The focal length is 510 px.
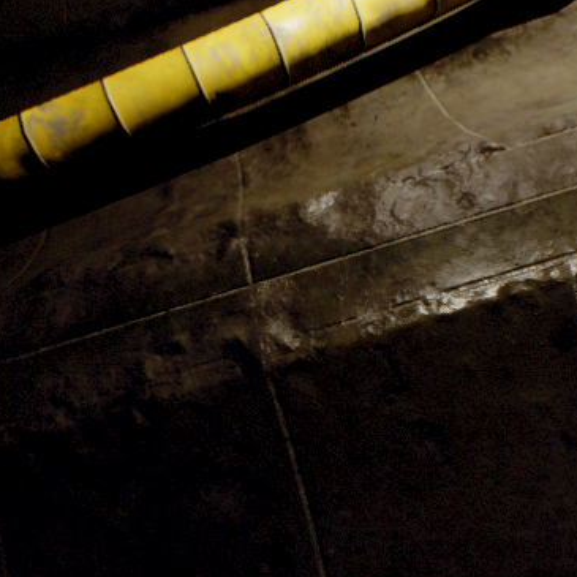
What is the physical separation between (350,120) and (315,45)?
1.55 feet

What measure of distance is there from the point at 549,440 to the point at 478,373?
0.36m

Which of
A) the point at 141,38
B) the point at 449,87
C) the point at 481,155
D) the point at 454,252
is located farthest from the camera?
the point at 141,38

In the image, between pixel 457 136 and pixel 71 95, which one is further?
pixel 71 95

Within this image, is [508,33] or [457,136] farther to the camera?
[508,33]

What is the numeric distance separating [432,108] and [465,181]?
93 cm

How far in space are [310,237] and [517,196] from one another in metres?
0.93

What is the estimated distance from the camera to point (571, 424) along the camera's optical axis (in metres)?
1.85

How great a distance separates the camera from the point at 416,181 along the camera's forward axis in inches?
92.8

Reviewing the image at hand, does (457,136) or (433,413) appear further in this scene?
(457,136)

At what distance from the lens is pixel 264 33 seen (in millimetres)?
2882

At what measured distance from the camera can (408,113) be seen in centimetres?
305

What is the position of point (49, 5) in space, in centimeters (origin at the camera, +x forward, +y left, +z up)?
(490, 215, 255)

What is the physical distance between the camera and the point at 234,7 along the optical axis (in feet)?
14.8

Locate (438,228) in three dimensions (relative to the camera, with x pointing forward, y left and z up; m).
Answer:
(2.18, -0.66, 0.26)

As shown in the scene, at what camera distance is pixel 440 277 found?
205 cm

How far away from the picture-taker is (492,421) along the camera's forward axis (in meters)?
1.89

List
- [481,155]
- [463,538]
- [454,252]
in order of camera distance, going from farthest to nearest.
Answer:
[481,155] → [454,252] → [463,538]

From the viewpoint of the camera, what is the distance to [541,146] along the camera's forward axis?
2.29 meters

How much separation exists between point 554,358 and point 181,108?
2.33 meters

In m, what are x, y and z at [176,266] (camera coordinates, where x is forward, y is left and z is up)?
(2.43, 0.52, 0.10)

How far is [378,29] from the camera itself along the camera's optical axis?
2995 mm

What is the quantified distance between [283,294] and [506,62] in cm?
219
